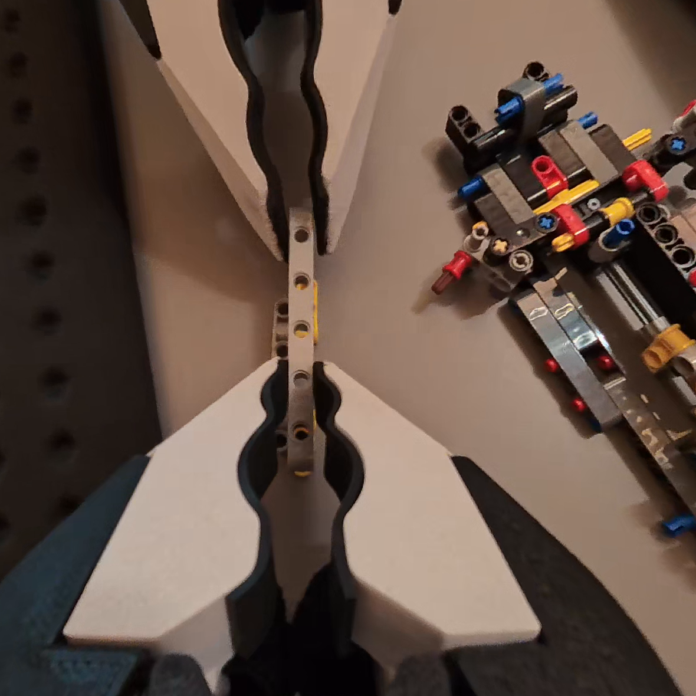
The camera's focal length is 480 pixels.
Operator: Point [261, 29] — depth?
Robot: about 223 mm
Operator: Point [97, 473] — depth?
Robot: about 140 mm
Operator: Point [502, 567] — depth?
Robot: about 71 mm
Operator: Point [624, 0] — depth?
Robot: about 230 mm
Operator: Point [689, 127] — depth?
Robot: about 175 mm
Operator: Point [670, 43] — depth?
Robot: about 223 mm
